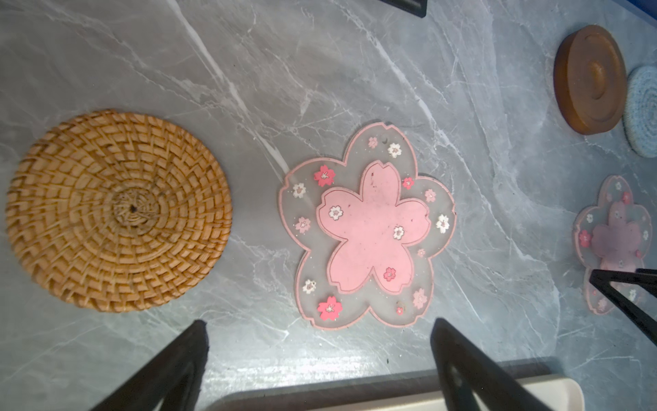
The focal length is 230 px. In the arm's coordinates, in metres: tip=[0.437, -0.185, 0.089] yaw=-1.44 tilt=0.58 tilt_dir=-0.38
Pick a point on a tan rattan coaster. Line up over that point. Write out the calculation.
Tan rattan coaster: pixel (118, 209)
Where the gripper would land: (286, 281)
Gap right in the picture ≈ -0.098 m
Gap up in the picture ≈ 0.048 m
Picture right, in the arm's axes = (cos(yaw), sin(yaw)) = (cos(-1.44), sin(-1.44)) = (0.130, -0.991)
Picture up, in the arm's axes = (-sin(yaw), cos(yaw)) = (0.991, 0.130)
Move = gap right * picture right + gap up * picture up = -0.098 * (0.130, -0.991) + 0.048 * (0.991, 0.130) = (0.035, 0.103) m
New position = tip + move = (0.437, -0.185) + (0.035, 0.103) = (0.472, -0.082) m
Length of the move = sqrt(0.035^2 + 0.103^2) = 0.109 m
Lined up before moving (within 0.02 m)? 0.109 >= 0.02, so no
